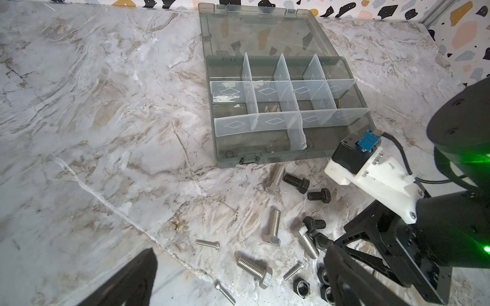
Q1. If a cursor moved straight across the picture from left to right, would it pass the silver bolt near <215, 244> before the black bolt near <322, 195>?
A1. yes

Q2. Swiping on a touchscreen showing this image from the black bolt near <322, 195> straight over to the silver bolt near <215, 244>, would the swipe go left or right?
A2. left

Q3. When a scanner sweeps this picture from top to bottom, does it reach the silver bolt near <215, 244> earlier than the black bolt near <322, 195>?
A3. no

